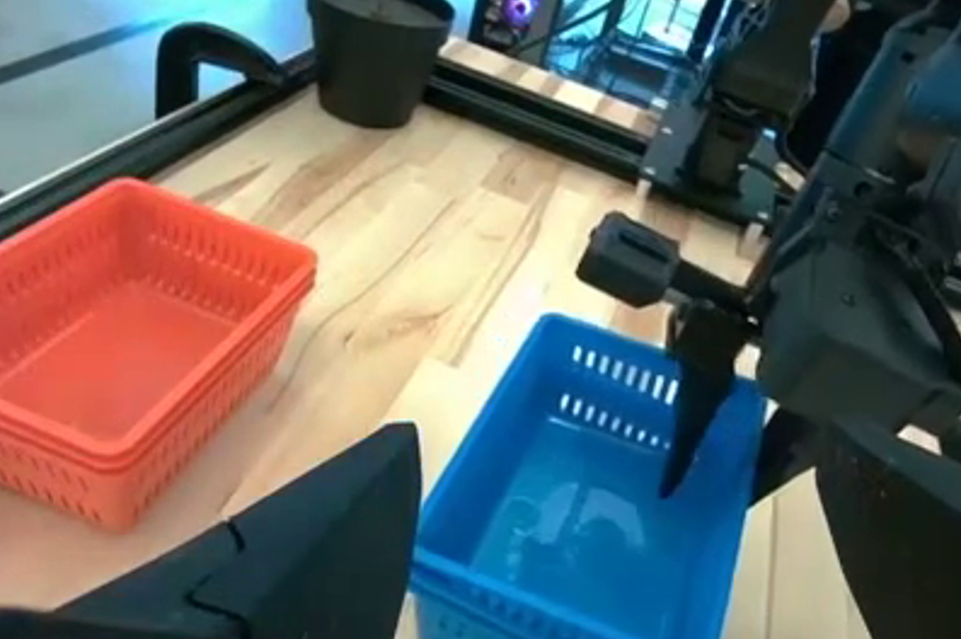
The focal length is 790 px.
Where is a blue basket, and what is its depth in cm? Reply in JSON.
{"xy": [591, 562], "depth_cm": 36.4}
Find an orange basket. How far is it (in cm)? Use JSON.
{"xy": [68, 361], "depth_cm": 37.5}
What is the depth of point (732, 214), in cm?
70.2
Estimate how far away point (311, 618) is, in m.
0.070
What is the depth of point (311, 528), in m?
0.073
